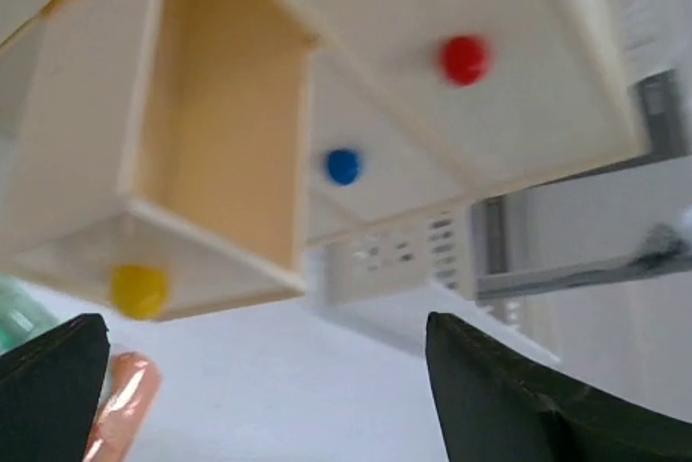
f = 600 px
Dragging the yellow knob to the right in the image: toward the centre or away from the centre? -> toward the centre
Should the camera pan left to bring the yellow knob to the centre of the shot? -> yes
